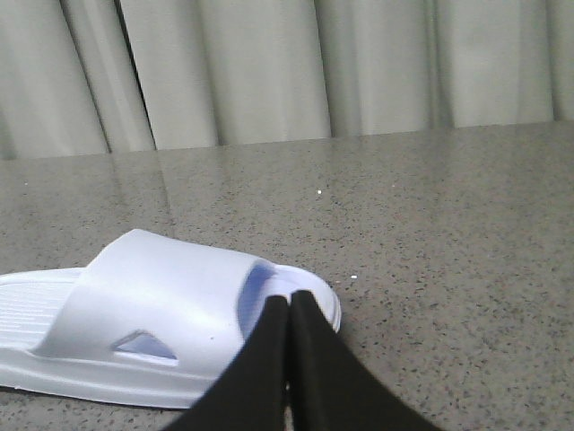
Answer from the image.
the slipper at (142, 327) left-right relation to gripper: Left.
the slipper at (142, 327) camera distance: 204 millimeters.
Image-frame vertical shift to point the jaws at the slipper at (142, 327): Down.
